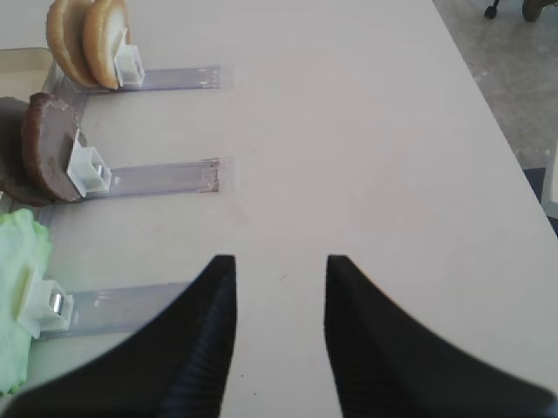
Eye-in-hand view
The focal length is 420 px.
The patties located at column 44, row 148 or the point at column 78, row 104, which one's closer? The patties located at column 44, row 148.
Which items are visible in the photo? Bun-like pieces, brown patties, a green leafy item, white blocks, grey strips and two dark gripper fingers are visible.
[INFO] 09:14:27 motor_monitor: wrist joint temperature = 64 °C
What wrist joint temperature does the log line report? 64 °C
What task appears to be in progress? Assembling a toy burger
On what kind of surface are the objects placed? The objects are placed on a plain, light-coloured tabletop.
